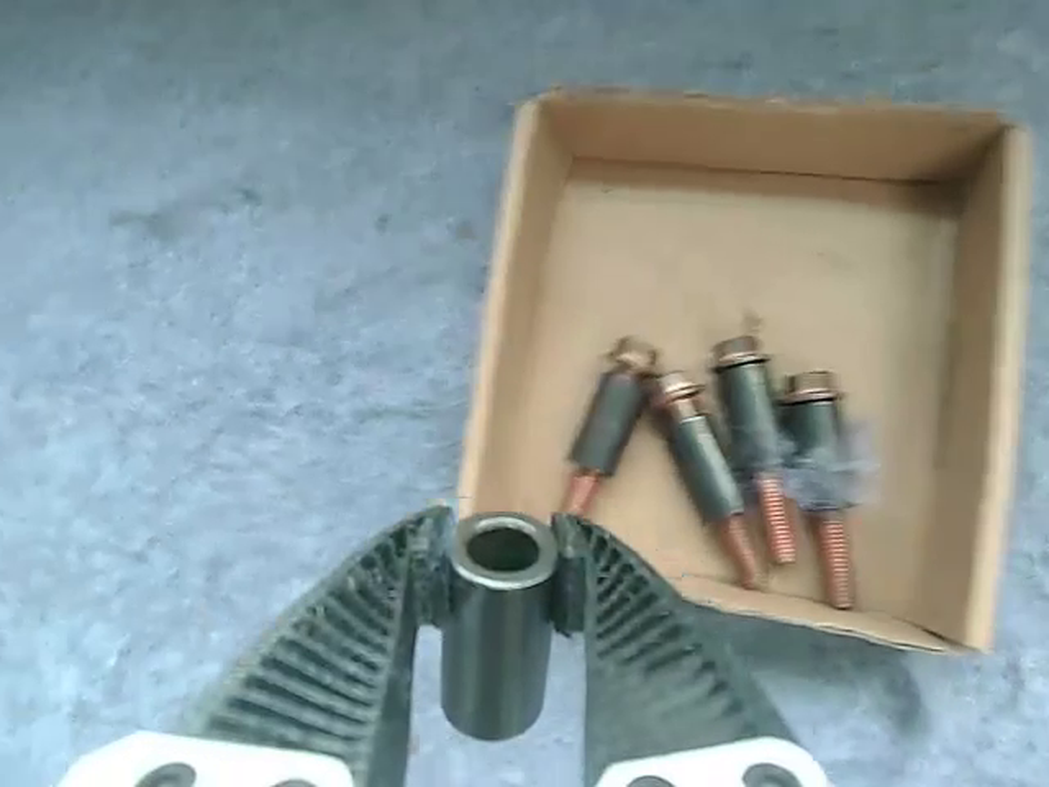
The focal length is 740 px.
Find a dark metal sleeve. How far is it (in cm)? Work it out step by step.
Position in the image: (504, 553)
Edges: (445, 622), (551, 630)
Size in pixels = √((551 - 445)² + (630 - 622)²) = 106 px
Physical size ≈ 1.7 cm
Depth = focal length · physical size / size in pixels = 740 · 1.7 / 106 = 11.9 cm
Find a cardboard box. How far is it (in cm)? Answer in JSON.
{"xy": [682, 222], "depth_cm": 27.1}
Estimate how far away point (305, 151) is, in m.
0.314
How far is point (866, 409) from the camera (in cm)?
24.6
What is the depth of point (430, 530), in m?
0.121
